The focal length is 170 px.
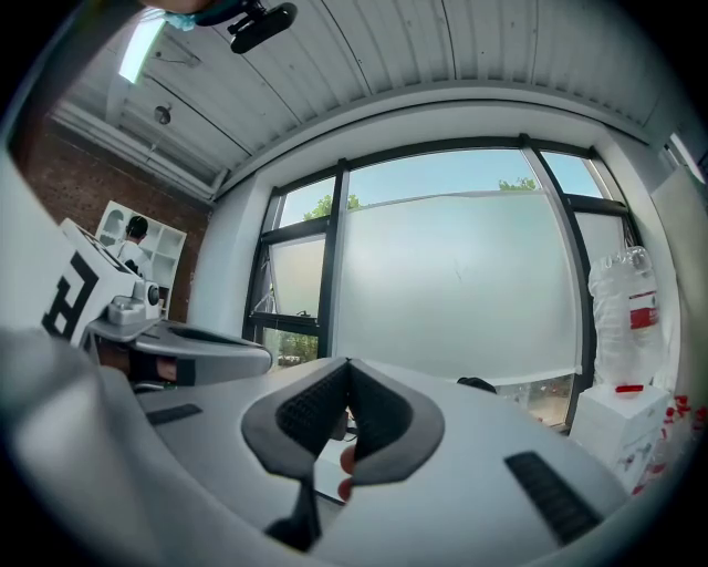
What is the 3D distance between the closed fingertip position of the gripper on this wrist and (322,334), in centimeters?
101.5

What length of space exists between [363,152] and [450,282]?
55.44 inches

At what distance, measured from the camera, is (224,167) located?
169.5 cm

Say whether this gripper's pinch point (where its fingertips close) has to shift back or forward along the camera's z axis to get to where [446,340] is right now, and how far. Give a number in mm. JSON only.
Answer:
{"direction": "forward", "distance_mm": 757}

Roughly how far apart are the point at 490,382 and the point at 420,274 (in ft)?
2.550

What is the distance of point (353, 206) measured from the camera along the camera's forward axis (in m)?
1.381

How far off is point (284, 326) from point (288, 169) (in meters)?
1.615

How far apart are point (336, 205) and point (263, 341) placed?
4.781ft

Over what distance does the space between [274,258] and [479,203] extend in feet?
6.289

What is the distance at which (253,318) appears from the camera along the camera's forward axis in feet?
4.598

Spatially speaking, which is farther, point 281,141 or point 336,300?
point 281,141

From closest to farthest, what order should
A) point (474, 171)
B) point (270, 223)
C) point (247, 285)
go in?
point (474, 171) < point (247, 285) < point (270, 223)

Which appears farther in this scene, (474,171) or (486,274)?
(474,171)

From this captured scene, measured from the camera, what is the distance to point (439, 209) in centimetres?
107.4

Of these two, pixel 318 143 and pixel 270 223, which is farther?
pixel 270 223

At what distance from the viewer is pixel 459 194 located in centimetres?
104.0

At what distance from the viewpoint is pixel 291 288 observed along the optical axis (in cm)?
153.4

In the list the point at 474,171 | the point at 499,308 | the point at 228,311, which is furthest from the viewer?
the point at 228,311

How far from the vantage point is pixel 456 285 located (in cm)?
91.9

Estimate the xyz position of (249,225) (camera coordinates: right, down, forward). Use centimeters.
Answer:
(-107.0, -55.0, 152.0)

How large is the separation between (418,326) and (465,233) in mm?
681

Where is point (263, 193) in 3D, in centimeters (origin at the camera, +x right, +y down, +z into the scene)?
(-103.4, -98.7, 167.5)

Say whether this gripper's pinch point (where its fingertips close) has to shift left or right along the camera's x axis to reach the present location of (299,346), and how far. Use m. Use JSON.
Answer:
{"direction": "left", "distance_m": 0.446}

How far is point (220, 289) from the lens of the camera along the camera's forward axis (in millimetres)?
1298

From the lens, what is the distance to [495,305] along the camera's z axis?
0.802 metres

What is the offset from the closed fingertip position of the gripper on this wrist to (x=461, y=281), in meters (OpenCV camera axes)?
(0.662, -0.035, 0.804)

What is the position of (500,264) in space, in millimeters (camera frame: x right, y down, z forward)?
(906, -91, 836)
